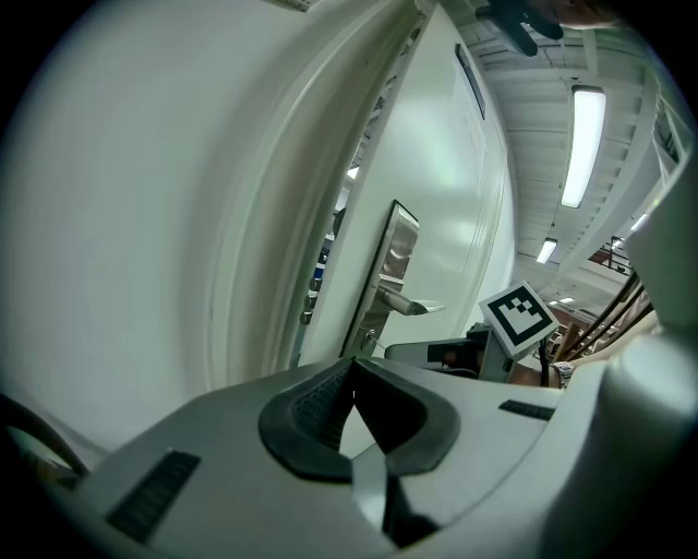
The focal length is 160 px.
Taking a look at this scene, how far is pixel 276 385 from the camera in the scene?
6.5cm

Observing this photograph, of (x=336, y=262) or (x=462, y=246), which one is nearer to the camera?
(x=336, y=262)

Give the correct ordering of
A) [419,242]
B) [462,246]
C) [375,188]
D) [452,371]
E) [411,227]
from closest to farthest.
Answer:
[452,371] < [375,188] < [411,227] < [419,242] < [462,246]

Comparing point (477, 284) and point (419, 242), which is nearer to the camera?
point (419, 242)

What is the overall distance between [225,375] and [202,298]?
4.69 inches

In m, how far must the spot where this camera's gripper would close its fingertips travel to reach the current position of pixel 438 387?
0.058

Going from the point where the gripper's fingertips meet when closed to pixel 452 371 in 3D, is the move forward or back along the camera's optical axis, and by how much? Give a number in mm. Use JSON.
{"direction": "forward", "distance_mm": 33}

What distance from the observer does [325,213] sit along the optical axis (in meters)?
0.203

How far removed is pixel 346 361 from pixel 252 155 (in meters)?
0.216

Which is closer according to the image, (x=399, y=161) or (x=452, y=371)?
(x=452, y=371)

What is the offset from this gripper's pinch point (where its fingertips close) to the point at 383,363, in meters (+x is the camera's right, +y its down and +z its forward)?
(0.012, -0.001, -0.017)

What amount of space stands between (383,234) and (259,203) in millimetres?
153

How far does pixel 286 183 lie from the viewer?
0.554ft

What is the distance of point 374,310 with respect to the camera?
0.755ft

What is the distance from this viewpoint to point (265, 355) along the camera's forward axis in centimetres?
21.4

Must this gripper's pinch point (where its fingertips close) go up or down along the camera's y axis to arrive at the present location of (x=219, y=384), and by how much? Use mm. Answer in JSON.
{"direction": "down", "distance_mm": 105}

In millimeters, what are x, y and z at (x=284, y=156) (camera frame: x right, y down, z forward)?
(-76, -139, 155)

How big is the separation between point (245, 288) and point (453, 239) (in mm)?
456

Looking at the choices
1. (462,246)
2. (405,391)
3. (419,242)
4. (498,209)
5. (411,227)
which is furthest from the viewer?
(498,209)

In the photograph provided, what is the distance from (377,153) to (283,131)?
0.369 ft

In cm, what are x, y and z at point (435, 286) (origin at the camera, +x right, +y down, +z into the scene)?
(21.5, 2.2, 39.0)

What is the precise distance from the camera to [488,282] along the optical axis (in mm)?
844

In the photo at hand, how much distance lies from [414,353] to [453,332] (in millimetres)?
796

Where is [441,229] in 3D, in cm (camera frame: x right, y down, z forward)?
(19.2, -10.3, 31.8)

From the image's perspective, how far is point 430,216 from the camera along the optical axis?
0.893 ft

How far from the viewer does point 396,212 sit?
0.202m

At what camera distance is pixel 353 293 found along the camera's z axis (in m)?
0.210
